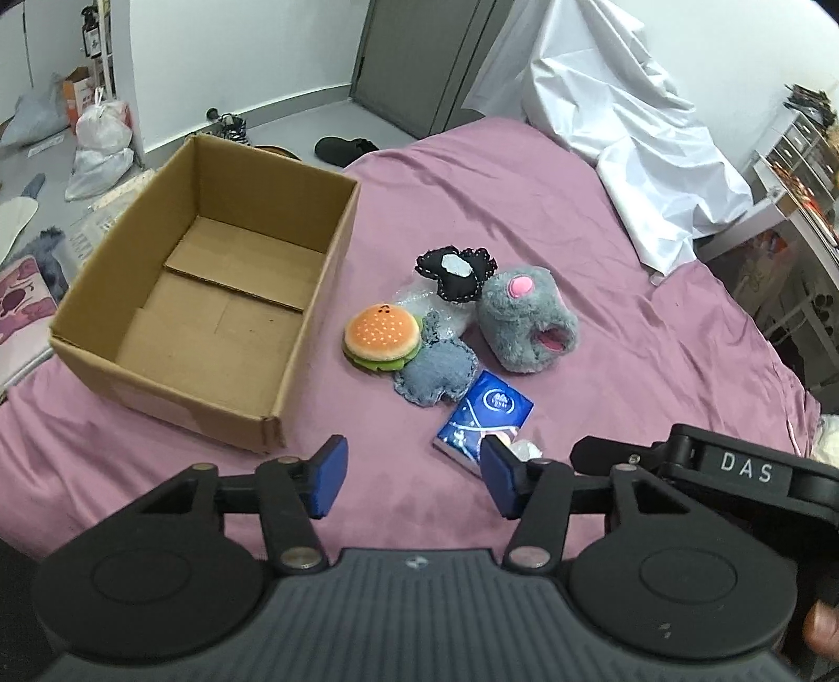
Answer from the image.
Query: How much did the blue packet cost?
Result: The photo doesn't show what the blue packet cost, so I can't tell.
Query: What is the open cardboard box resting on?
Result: The open cardboard box is resting on a pink cloth.
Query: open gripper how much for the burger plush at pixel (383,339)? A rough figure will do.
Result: 59 millimetres
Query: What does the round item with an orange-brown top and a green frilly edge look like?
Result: A toy hamburger
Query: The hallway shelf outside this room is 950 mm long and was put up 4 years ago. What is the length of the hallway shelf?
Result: 950 mm
